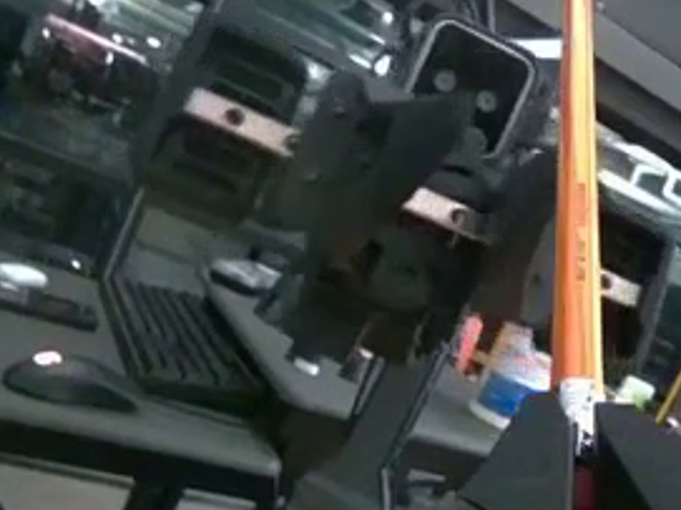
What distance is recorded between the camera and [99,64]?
359.4 centimetres

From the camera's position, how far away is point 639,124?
389.6 centimetres

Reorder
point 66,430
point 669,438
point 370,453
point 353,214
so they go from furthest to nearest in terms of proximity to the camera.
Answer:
point 66,430 → point 370,453 → point 353,214 → point 669,438

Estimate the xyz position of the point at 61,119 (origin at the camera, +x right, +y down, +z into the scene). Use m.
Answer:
(-1.089, -0.543, 3.595)

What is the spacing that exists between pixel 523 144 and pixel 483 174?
50 mm

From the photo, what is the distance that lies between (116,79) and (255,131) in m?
3.515

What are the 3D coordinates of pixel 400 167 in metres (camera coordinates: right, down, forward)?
(0.020, -0.028, 0.262)

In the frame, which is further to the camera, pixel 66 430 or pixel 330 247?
pixel 66 430

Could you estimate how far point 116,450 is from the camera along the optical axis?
2.754ft

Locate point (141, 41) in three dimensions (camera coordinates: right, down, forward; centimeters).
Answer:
(-78.3, -87.3, 360.4)

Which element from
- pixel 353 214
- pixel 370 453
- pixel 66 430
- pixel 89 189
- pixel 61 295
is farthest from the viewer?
pixel 89 189

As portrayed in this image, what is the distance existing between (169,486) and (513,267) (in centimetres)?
66.4

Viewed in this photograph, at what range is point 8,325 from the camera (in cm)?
101.9

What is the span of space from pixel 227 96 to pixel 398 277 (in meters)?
0.080

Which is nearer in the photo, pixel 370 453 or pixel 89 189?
pixel 370 453

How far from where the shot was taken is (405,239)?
10.90 inches

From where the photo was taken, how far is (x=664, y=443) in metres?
0.082

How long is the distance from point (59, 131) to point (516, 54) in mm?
3514

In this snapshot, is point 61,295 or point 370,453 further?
point 61,295

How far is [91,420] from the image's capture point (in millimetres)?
840

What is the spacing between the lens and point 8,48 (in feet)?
11.630

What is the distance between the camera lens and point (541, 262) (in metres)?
0.274

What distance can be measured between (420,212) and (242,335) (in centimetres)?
86.5
